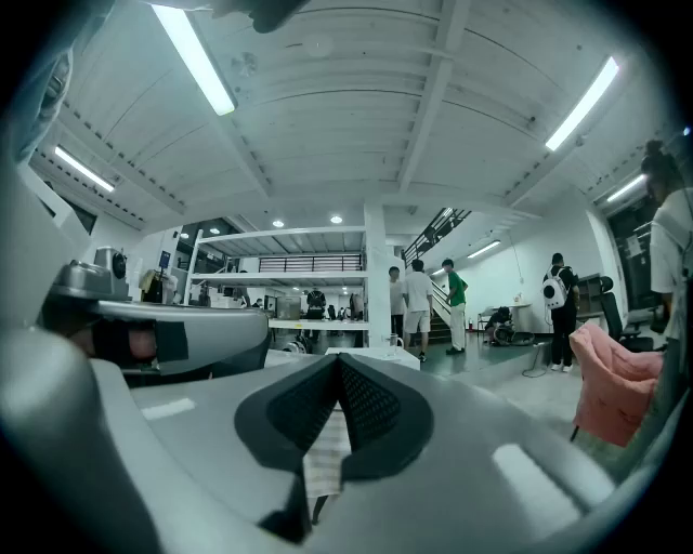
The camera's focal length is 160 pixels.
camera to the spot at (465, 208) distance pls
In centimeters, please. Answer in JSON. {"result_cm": 207.3}
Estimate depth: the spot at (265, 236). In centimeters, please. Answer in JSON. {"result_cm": 148.8}
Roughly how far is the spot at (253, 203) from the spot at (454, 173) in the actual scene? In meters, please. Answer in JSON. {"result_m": 2.931}
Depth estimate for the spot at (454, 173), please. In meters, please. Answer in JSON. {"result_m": 1.768}
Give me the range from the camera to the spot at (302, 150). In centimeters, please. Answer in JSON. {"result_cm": 159.9}
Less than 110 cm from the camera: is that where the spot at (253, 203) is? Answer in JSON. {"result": false}
